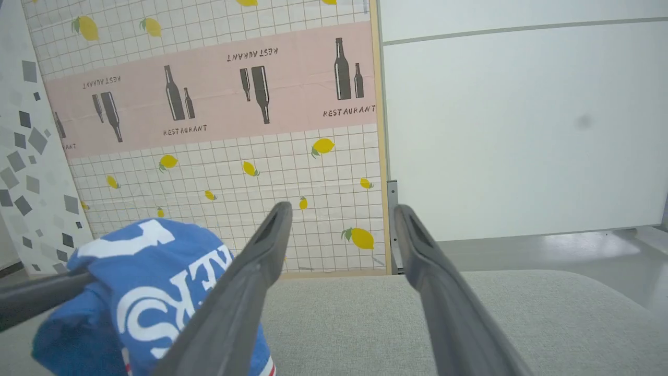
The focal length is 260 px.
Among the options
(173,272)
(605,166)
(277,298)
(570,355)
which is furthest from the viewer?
(605,166)

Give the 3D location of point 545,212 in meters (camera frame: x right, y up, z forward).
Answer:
(0.855, -0.104, 1.027)

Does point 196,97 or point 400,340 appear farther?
point 196,97

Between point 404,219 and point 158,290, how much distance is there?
163 millimetres

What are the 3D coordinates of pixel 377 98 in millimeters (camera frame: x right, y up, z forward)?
(139, 283, 832)

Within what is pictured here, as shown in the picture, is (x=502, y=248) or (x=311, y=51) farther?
(x=502, y=248)

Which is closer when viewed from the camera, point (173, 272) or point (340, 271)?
point (173, 272)

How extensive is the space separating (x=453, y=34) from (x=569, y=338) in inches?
37.50

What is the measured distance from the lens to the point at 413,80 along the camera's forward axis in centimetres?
95.6

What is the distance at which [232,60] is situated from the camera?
846 mm

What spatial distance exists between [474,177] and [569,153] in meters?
0.36

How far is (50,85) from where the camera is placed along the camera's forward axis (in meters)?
0.92

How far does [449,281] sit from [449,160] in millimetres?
1040

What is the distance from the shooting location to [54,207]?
1.07 metres

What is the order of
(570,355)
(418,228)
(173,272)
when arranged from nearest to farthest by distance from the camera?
(418,228), (173,272), (570,355)

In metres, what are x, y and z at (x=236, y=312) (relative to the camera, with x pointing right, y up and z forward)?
(-0.026, -0.033, 0.067)

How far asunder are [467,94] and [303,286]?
90.1 centimetres

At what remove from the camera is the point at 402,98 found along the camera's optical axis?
38.40 inches

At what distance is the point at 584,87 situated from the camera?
2.952ft

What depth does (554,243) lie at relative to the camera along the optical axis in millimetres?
1058

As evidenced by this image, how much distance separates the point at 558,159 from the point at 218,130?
1.27 meters

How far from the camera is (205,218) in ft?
3.28

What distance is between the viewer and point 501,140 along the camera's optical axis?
97.6 cm
